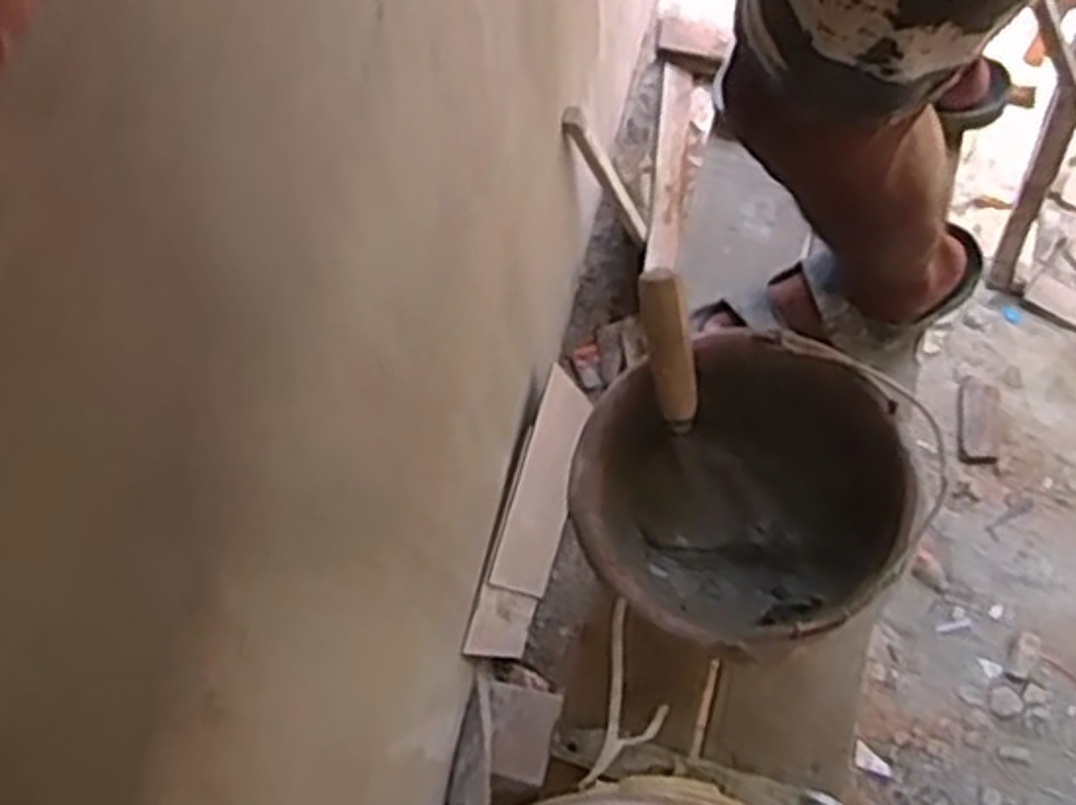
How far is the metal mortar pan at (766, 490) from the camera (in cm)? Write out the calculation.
Opposite edges: (569, 490), (921, 490)
True size ~ 27.3 cm
Size in the image = 921 - 569 = 352 px
Focal length ~ 1150 px
Depth = focal length * true size / size in the image = 1150 * 27.3 / 352 = 89.2 cm
